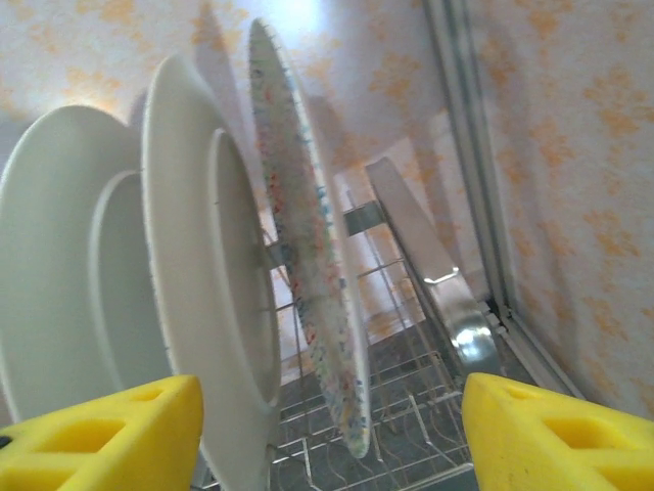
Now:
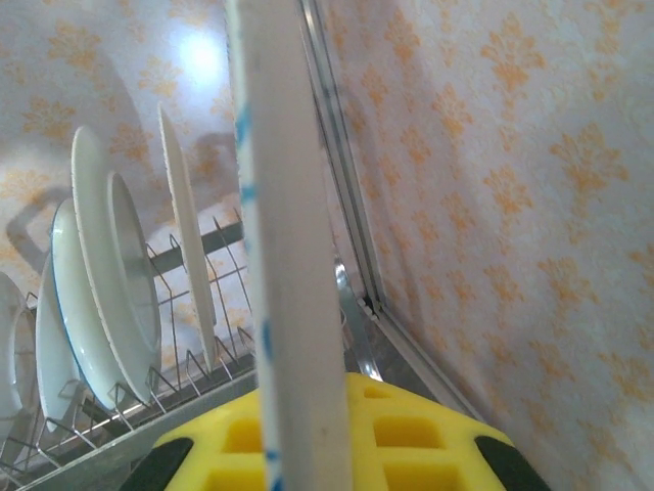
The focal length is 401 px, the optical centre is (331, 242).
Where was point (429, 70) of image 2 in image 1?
out of view
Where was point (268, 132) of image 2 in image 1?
moved
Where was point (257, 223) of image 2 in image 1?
moved
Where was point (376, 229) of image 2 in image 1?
[515, 221]
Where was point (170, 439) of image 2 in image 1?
on the gripper
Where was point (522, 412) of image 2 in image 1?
out of view
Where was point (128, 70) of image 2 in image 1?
[178, 19]
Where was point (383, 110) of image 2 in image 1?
[556, 46]
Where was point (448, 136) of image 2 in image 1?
out of view
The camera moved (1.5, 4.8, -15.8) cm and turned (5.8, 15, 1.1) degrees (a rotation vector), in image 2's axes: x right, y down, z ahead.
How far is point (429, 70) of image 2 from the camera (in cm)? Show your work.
In image 1: out of view, so can't triangulate
Depth by eye ~ 38.3 cm
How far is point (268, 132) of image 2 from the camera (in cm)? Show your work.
In image 1: it moved, so can't triangulate
Depth by eye ~ 5.6 cm
